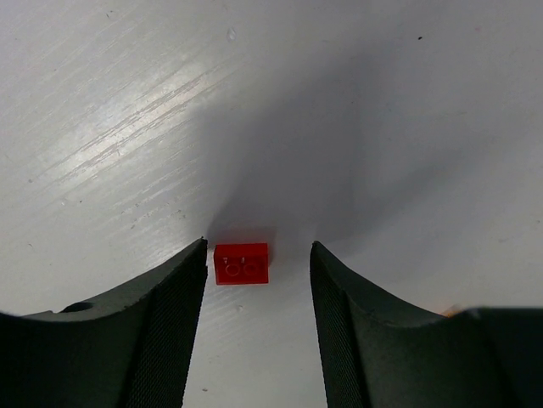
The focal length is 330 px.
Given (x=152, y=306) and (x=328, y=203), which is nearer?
(x=152, y=306)

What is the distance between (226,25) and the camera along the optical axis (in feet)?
0.390

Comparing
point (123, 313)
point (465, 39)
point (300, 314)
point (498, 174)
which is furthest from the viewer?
point (300, 314)

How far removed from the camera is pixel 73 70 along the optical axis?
12.3 cm

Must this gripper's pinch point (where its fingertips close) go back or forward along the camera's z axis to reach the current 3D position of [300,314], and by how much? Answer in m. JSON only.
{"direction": "forward", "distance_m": 0.022}

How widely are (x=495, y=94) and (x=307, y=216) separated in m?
0.089

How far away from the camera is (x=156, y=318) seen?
85mm

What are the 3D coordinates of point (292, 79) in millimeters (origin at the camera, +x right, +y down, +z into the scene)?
(8, -48, 127)

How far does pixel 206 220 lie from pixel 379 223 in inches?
3.10

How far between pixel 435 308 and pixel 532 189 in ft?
0.238

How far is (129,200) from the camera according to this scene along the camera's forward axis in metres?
0.144

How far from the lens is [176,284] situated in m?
0.102

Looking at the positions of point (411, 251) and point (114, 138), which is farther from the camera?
point (411, 251)

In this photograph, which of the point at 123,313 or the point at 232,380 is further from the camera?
the point at 232,380

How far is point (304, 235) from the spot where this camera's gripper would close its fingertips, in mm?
22

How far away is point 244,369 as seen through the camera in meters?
0.186

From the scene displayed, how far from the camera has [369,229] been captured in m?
0.153

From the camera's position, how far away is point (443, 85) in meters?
0.129

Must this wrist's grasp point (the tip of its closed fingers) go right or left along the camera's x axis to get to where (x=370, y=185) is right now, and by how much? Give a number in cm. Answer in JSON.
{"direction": "right", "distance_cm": 4.9}

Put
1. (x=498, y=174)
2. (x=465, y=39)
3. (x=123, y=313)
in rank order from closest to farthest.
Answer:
(x=123, y=313), (x=465, y=39), (x=498, y=174)

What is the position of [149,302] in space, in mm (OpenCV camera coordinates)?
(-29, 23, 81)

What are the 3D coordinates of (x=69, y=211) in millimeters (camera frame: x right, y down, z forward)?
(-89, 2, 146)

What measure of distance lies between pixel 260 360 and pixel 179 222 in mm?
93

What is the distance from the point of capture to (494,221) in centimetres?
15.3

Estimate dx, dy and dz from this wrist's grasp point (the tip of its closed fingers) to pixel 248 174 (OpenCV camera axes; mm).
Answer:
(-3, -31, -8)

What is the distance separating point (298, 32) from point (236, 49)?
0.023 m

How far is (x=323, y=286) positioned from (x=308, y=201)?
0.157 feet
